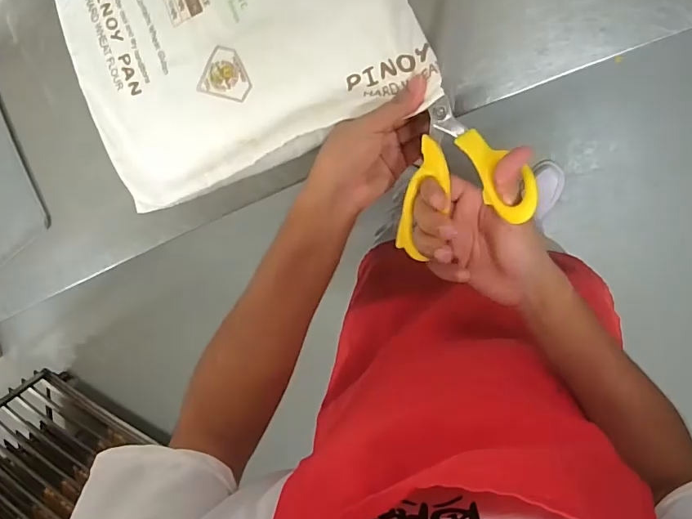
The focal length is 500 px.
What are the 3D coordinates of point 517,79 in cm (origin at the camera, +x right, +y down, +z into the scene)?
(16.2, -16.7, 43.0)

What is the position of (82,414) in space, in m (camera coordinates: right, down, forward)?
(-1.453, 0.884, 2.424)

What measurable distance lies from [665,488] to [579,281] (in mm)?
383

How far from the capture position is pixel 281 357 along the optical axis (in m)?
0.43

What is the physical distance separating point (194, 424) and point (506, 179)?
317mm

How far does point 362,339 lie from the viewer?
0.61 meters

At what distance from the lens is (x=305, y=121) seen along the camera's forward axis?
45.5 cm

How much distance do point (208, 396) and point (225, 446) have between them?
1.84 inches

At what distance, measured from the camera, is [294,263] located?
0.41 m

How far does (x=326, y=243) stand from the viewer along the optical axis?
0.42m

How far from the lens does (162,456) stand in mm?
338

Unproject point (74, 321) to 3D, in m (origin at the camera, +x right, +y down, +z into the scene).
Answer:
(-1.354, 0.326, 2.244)

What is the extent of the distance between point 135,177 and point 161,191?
1.95 inches

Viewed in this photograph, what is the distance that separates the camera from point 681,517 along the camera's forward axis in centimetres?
25.8

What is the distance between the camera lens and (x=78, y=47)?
529 millimetres

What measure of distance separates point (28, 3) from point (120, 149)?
0.945 ft

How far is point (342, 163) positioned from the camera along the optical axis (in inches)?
16.16
